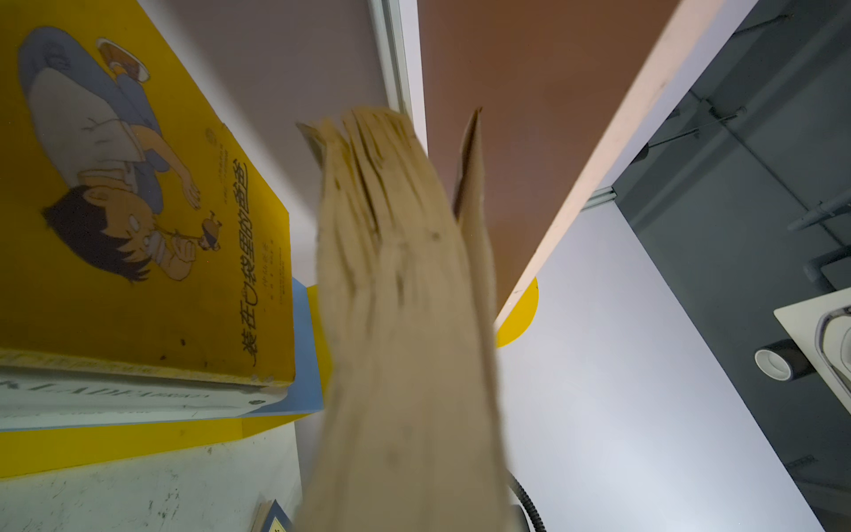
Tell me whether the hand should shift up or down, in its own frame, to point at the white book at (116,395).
Down.
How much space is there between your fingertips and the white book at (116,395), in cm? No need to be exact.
Approx. 15 cm.
